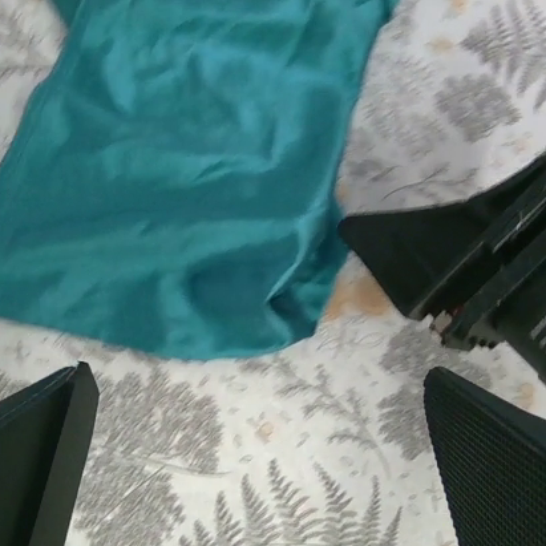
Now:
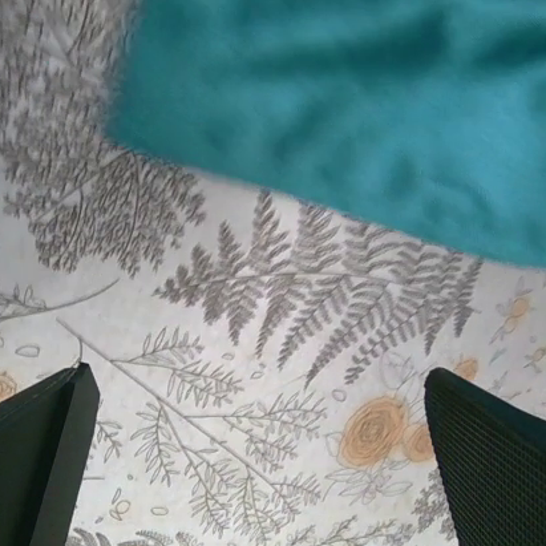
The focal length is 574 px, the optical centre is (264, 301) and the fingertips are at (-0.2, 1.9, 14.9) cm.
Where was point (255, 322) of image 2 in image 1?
out of view
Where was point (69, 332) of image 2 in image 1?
out of view
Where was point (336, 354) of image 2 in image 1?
out of view
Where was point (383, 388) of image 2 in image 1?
out of view
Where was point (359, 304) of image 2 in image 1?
out of view
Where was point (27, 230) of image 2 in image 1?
[85, 537]
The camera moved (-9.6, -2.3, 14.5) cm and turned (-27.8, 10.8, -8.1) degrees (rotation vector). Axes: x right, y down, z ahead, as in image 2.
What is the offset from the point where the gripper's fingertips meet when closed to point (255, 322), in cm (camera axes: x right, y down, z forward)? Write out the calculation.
Same point in image 1: out of view, so can't triangulate
Depth ≈ 21.6 cm
Right of the camera = (x - centre x) × depth / focal length = (255 - 264) × 21.6 / 574 = -0.3 cm
Down from the camera = (y - centre y) × depth / focal length = (322 - 301) × 21.6 / 574 = 0.8 cm
From the fingertips = (right, down, depth) - fingertips = (-0.3, 0.8, 21.6) - (-0.2, 1.9, 14.9) = (-0.1, -1.1, 6.7) cm
Is that point where the fingertips would close? no
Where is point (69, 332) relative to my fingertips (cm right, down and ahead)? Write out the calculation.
Same point in image 1: out of view, so can't triangulate
Depth ≈ 18.3 cm
Right of the camera = (x - centre x) × depth / focal length = (69 - 264) × 18.3 / 574 = -6.2 cm
Down from the camera = (y - centre y) × depth / focal length = (332 - 301) × 18.3 / 574 = 1.0 cm
From the fingertips = (right, down, depth) - fingertips = (-6.2, 1.0, 18.3) - (-0.2, 1.9, 14.9) = (-6.0, -0.9, 3.4) cm
Is that point where the fingertips would close? no
